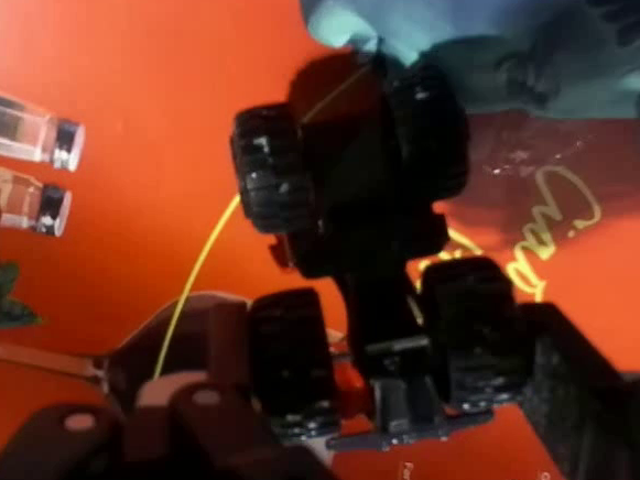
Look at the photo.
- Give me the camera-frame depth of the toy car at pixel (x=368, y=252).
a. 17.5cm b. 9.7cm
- a. 17.5cm
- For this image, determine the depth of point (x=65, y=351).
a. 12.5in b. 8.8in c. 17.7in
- b. 8.8in
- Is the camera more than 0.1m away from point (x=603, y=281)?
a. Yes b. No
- a. Yes
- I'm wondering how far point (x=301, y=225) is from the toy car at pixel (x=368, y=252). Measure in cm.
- 1.6cm.
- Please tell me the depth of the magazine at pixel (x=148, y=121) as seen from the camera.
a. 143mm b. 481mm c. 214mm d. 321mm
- c. 214mm
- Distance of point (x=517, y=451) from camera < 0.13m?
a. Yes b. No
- b. No
